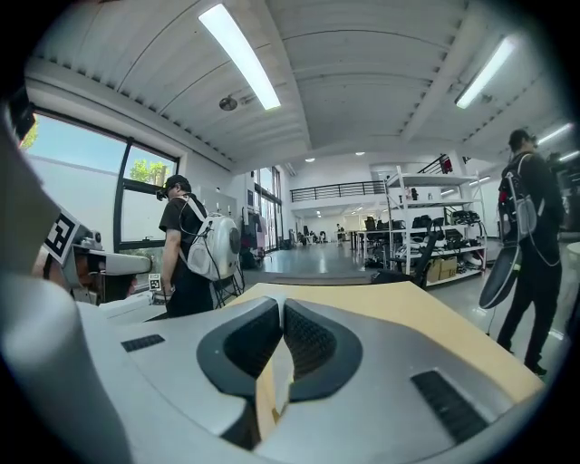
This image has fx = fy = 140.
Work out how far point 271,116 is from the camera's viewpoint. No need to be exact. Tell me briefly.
Around 1.6 m.
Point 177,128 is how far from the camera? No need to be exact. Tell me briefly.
Depth: 1.4 m.
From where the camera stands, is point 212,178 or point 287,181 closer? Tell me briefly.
I'd say point 212,178.
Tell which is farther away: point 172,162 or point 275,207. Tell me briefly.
Farther: point 275,207
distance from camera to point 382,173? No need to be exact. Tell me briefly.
Point 382,173 sits about 4.0 m away.
